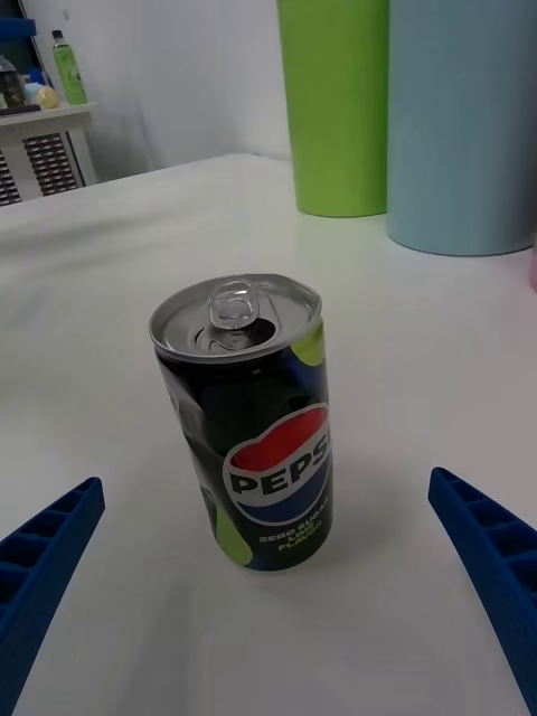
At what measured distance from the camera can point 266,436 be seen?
0.424ft

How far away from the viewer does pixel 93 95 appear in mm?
1988

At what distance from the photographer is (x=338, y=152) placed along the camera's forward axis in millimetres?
475

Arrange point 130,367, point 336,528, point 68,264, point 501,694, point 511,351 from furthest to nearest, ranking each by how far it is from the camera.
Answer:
point 68,264 > point 130,367 > point 511,351 > point 336,528 > point 501,694

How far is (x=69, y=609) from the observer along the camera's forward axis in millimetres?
166

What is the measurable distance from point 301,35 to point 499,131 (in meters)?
0.23

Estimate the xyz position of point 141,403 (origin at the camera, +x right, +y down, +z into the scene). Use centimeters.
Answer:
(-7.4, 2.6, 26.8)

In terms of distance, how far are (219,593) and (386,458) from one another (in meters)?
0.10

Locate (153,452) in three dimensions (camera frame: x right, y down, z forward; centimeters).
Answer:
(-5.8, 4.8, 23.2)

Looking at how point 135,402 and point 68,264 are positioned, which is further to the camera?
point 68,264

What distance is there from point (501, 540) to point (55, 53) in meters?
1.80

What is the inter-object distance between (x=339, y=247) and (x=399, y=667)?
0.37 m

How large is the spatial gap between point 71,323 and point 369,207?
1.134 feet

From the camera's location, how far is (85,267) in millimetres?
479

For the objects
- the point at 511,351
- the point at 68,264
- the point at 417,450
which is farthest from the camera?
the point at 68,264

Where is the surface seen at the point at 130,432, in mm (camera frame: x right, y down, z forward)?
(-75, 40, 247)

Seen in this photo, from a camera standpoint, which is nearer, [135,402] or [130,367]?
[135,402]

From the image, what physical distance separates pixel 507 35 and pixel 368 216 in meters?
0.23

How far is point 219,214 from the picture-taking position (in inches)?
23.22

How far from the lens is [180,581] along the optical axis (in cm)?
17.1

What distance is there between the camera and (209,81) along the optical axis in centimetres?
99.3

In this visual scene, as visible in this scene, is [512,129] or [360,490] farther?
[512,129]

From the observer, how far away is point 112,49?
4.987 ft
